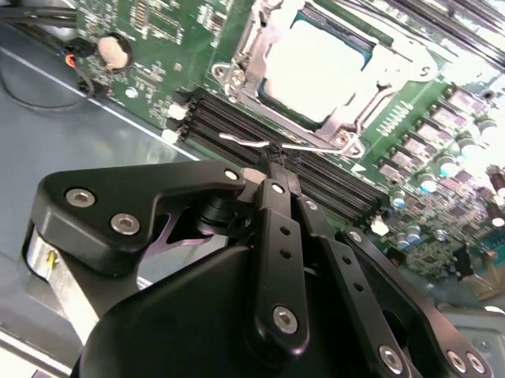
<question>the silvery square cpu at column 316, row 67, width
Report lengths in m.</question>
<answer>0.047 metres</answer>
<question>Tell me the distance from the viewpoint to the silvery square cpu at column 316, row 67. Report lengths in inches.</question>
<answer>6.3 inches</answer>
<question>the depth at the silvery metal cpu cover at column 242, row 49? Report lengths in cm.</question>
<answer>16.7 centimetres</answer>
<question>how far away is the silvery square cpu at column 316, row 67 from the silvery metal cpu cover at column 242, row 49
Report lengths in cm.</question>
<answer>4.0 centimetres</answer>
